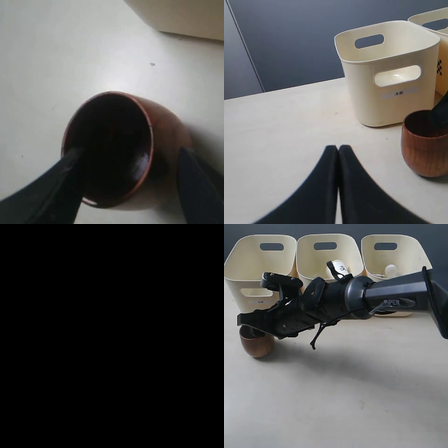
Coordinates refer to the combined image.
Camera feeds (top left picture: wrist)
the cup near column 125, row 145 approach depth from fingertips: 6.5 cm
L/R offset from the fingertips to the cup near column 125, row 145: Left 0.5 cm
